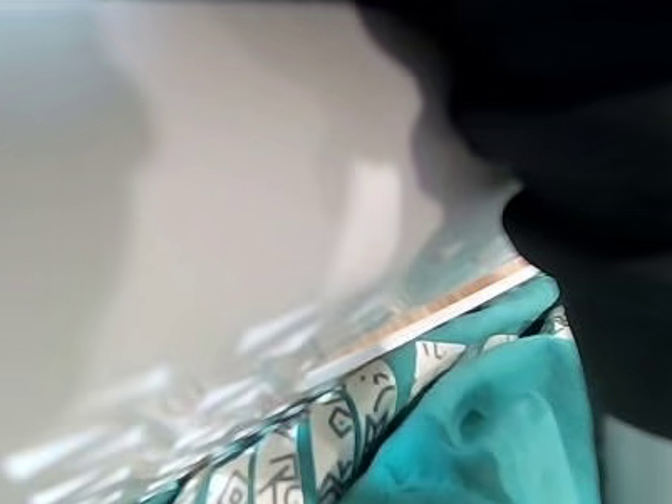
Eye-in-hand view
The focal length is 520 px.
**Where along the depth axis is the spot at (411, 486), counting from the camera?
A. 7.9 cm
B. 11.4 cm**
B

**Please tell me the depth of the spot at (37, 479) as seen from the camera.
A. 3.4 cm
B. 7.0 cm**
B

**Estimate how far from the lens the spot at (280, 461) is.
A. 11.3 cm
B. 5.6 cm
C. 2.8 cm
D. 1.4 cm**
A

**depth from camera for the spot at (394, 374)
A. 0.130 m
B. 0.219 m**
A

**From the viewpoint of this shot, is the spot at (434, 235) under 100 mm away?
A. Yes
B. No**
A

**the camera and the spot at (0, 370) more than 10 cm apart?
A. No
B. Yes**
A

